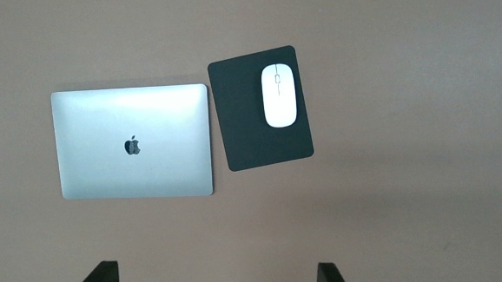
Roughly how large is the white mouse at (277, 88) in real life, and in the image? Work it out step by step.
Real size ≈ 11.1 cm
Edge pixels: (275, 64), (282, 126)
Size in pixels = √((282 - 275)² + (126 - 64)²) = 62 px
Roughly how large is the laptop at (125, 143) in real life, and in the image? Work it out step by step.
Real size ≈ 30.6 cm
Edge pixels: (56, 147), (210, 139)
Size in pixels = √((210 - 56)² + (147 - 139)²) = 154 px
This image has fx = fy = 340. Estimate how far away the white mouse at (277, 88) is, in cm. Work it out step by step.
Distance from the camera = focal length · real size / size in pixels = 340 · 11.1 / 62 = 60.9 cm
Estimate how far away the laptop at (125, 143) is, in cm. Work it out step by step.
Distance from the camera = focal length · real size / size in pixels = 340 · 30.6 / 154 = 67.6 cm
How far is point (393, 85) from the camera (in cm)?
61.2
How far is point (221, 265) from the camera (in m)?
0.678
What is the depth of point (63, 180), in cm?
66.8
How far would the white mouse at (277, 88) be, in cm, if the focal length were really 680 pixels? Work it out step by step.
Distance from the camera = focal length · real size / size in pixels = 680 · 11.1 / 62 = 121.7 cm
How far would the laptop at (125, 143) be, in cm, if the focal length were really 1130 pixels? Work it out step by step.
Distance from the camera = focal length · real size / size in pixels = 1130 · 30.6 / 154 = 224.5 cm
